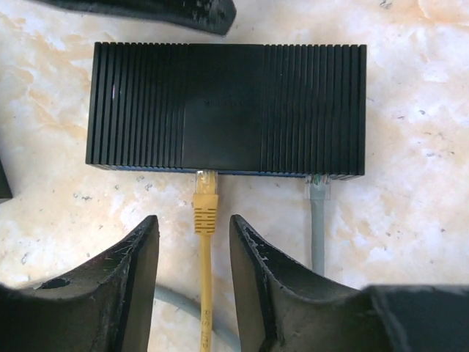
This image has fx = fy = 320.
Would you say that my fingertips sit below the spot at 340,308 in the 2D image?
no
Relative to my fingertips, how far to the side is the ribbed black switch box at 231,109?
1.8 centimeters right
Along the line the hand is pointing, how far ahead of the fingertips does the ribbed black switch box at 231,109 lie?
approx. 4.8 centimeters
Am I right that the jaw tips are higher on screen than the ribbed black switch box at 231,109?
no
